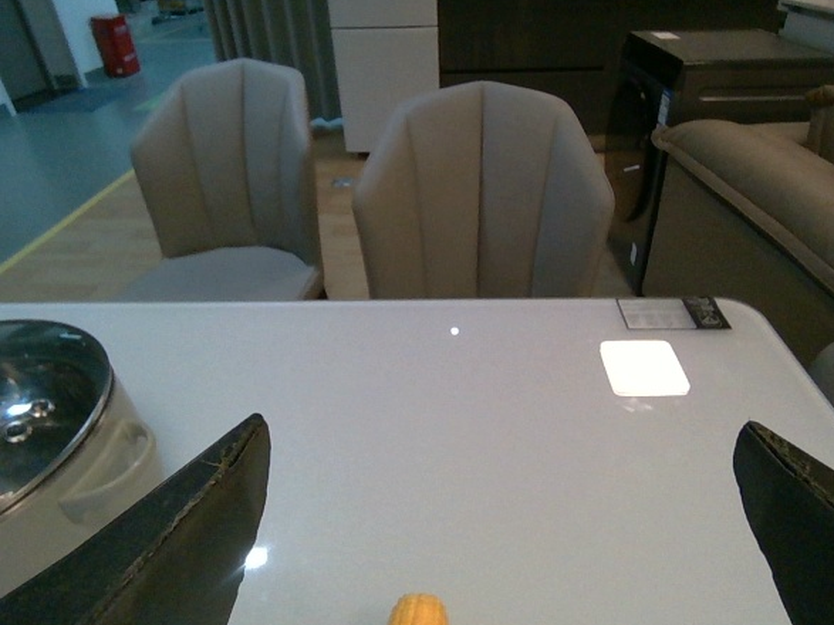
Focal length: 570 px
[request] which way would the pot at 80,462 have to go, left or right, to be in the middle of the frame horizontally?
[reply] Right.
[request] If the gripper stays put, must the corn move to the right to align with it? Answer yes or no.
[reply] Yes.
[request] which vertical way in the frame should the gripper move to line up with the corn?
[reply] Down.
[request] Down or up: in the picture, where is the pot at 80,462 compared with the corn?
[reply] Up.
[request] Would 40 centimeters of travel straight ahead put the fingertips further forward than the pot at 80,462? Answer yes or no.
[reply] Yes.
